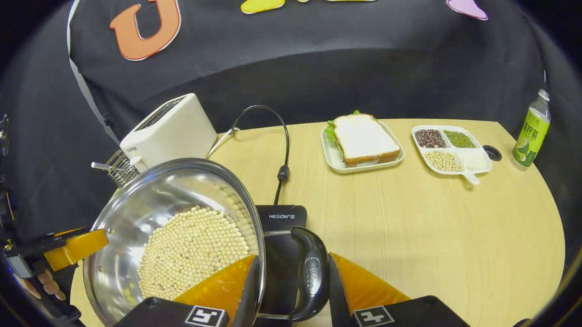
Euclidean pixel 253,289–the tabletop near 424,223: 10.8 inches
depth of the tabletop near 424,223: 10.1 inches
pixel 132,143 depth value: 12.4 inches
